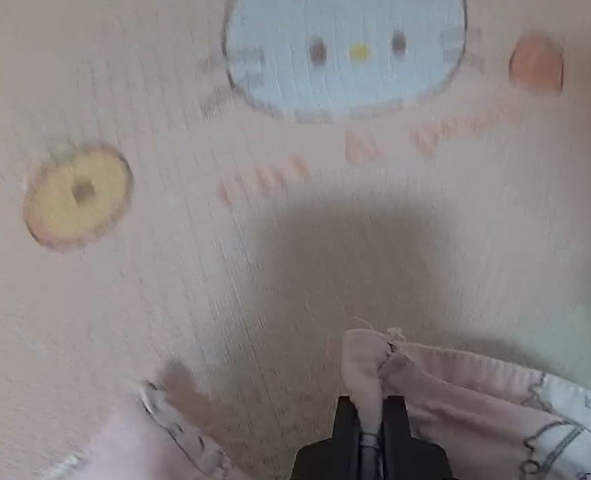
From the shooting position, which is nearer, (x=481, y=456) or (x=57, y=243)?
(x=481, y=456)

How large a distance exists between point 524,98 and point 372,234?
19.9 centimetres

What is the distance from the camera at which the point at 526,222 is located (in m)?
0.217

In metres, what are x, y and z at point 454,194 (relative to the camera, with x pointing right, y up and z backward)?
(0.090, 0.028, -0.231)

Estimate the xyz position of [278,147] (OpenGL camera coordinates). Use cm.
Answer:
(-1.1, 5.6, -24.9)

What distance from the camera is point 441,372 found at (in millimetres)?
137

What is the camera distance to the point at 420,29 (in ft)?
0.812

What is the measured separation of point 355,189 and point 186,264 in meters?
0.099

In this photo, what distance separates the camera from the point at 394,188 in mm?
233

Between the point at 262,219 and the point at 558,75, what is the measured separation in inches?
11.14

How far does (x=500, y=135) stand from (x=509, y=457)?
225 millimetres

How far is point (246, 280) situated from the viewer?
7.78 inches

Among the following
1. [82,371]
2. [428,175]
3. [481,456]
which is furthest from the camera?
[428,175]

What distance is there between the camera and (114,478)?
140 mm

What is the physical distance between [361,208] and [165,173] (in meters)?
0.113

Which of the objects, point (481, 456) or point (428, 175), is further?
point (428, 175)

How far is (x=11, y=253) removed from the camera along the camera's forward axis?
0.684 feet

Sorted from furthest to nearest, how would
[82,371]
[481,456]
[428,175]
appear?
[428,175] → [82,371] → [481,456]

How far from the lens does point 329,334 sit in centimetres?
17.8

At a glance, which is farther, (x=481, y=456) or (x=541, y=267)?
(x=541, y=267)

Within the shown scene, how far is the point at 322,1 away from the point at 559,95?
22.4cm

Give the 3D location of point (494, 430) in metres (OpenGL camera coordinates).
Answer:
(0.065, -0.062, -0.118)

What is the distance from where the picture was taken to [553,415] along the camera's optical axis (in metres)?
0.117
